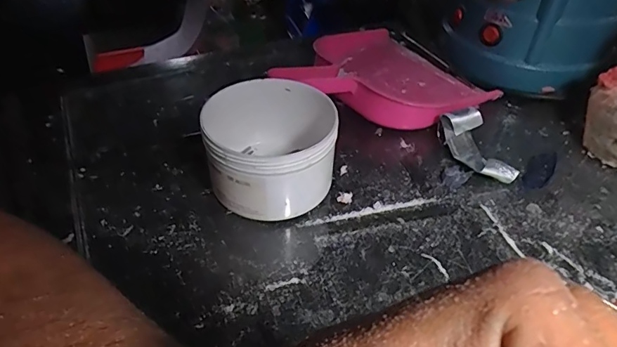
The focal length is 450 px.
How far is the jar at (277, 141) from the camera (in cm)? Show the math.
Edge pixels: (268, 78), (268, 221)
Physical size ≈ 10.1 cm
Size in the image = 221 - 78 = 143 px
Depth = focal length × physical size / size in the image = 450 × 10.1 / 143 = 31.8 cm
